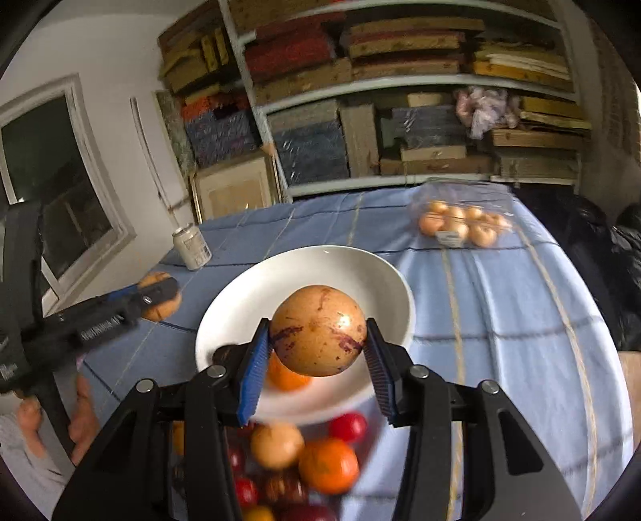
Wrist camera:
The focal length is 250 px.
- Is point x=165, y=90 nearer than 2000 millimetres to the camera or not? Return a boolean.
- true
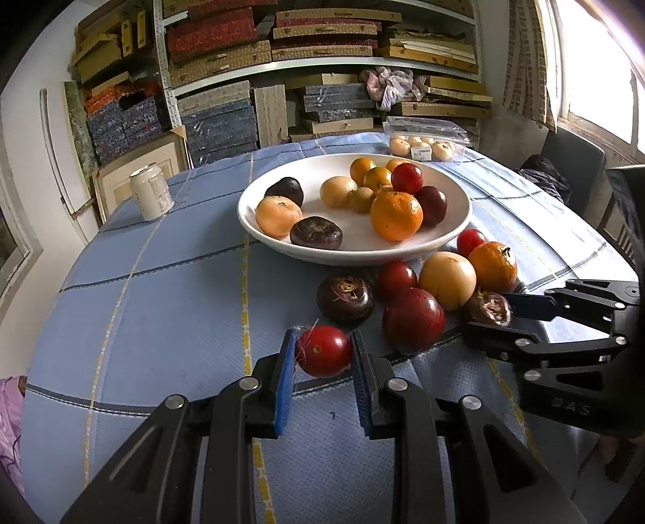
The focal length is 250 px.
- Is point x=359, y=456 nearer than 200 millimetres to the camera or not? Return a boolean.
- true
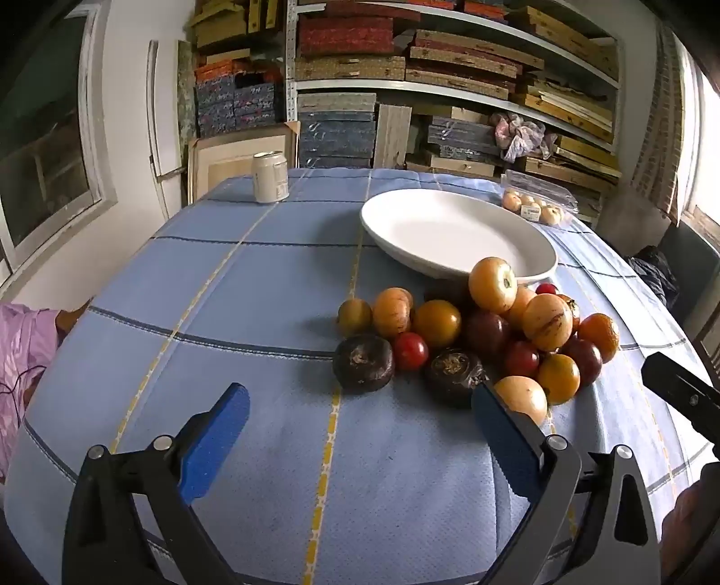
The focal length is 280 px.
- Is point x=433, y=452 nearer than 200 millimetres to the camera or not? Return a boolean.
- true
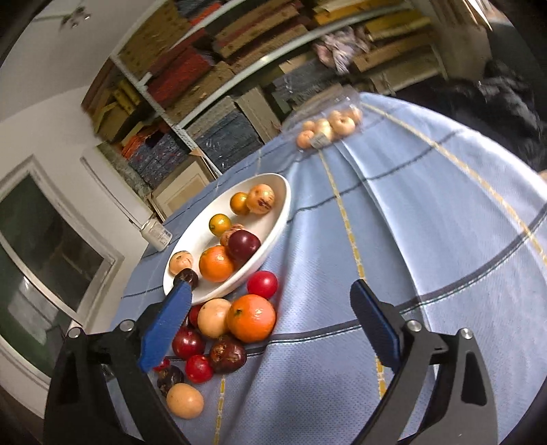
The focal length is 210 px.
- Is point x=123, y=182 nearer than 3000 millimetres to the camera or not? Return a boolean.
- true
